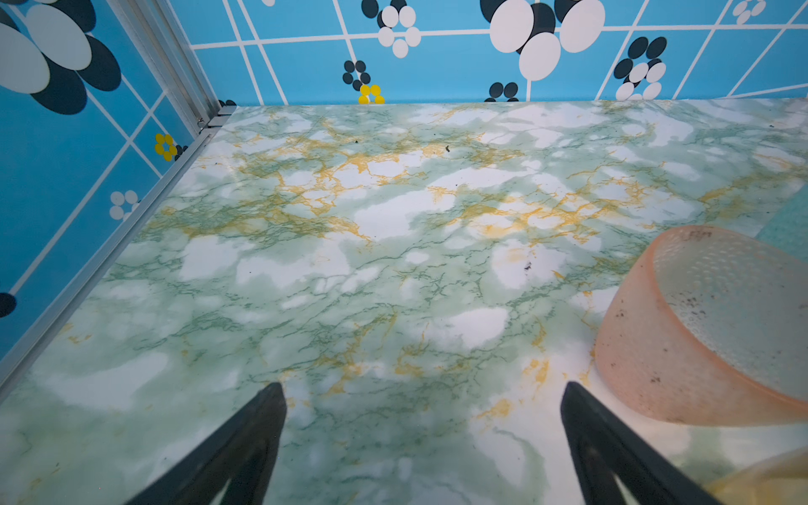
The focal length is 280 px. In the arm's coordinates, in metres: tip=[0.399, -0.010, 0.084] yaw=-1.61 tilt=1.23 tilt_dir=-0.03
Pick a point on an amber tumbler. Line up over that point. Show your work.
Amber tumbler: pixel (733, 330)
Going straight down, the gripper lands at: (419, 442)
Offset right in the picture: about 0.161 m
Offset up in the picture: about 0.036 m
Picture right, in the arm's axes = (cos(yaw), sin(yaw)) = (cos(-1.61), sin(-1.61)) = (-0.039, -0.999)
Picture up, in the arm's axes = (-sin(yaw), cos(yaw)) = (0.999, -0.039)
Move = offset right * picture right + offset up * picture up = 0.161 * (-0.039, -0.999) + 0.036 * (0.999, -0.039) = (0.030, -0.162) m
Goal = tip + move = (0.399, -0.010) + (0.030, -0.162) = (0.429, -0.172) m
Distance to move = sqrt(0.030^2 + (-0.162)^2) = 0.165 m
Lined up to begin with (within 0.02 m)? 0.165 >= 0.02, so no
